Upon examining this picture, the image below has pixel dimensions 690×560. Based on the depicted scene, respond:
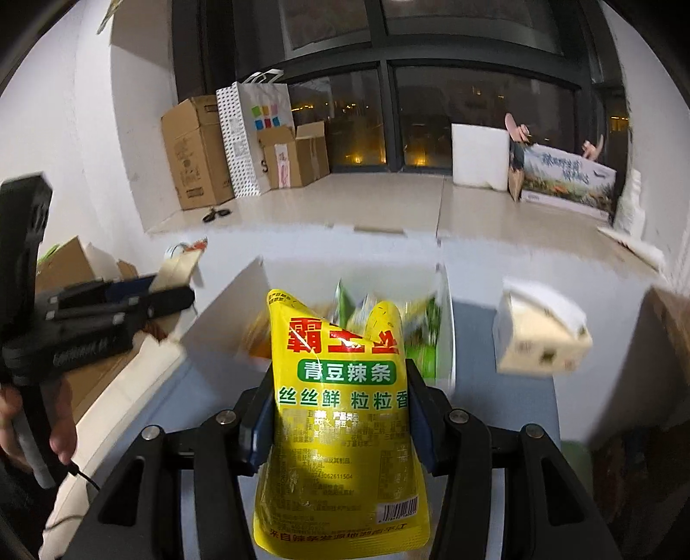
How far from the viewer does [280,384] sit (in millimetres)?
90

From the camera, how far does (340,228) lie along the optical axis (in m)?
0.447

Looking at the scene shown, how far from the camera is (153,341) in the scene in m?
0.809

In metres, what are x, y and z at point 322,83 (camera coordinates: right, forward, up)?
(-0.064, 0.731, 0.782)

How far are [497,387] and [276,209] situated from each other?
1.861ft

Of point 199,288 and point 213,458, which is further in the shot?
point 199,288

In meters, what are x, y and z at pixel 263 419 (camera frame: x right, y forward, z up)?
(-0.024, 0.075, -0.038)

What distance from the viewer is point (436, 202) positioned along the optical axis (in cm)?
51.5

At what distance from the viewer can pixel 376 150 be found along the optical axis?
83.3 cm

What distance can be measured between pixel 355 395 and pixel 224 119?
34.57 inches

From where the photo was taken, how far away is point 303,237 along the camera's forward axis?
0.482 metres

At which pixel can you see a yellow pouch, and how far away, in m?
[340, 413], 0.085 m

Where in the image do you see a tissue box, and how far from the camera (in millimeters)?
(539,335), 251 millimeters

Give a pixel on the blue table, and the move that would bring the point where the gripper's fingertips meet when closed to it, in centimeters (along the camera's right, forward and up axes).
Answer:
(193, 400), offset (-21.2, 19.1, -11.1)

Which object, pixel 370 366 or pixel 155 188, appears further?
pixel 155 188

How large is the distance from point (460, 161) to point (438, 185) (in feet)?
0.316

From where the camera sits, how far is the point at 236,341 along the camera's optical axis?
358 mm

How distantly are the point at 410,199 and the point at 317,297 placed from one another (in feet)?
1.043

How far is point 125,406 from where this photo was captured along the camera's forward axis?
57.2 centimetres

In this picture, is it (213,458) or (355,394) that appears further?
(355,394)
